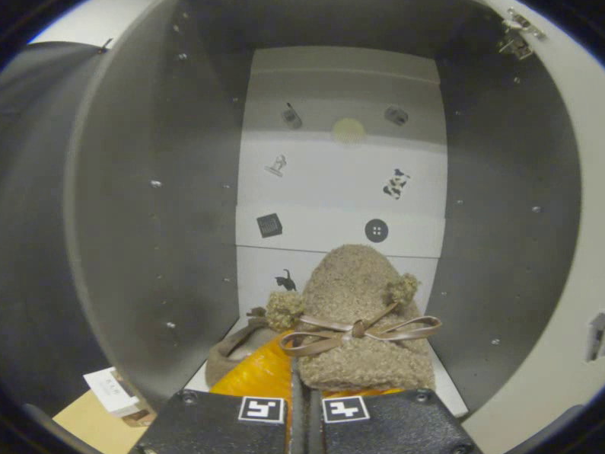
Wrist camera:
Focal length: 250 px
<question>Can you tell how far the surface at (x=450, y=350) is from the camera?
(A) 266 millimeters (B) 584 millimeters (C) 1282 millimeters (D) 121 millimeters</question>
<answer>A</answer>
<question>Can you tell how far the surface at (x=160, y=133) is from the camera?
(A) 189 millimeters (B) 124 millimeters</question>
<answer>A</answer>
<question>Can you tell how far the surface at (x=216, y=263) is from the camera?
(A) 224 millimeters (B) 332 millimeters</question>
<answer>B</answer>
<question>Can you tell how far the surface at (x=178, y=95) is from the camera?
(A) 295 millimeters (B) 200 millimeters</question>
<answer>B</answer>
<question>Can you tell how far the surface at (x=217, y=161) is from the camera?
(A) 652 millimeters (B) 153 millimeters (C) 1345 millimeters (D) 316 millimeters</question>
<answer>D</answer>
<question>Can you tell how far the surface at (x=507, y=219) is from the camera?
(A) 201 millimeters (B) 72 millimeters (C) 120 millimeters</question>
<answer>A</answer>
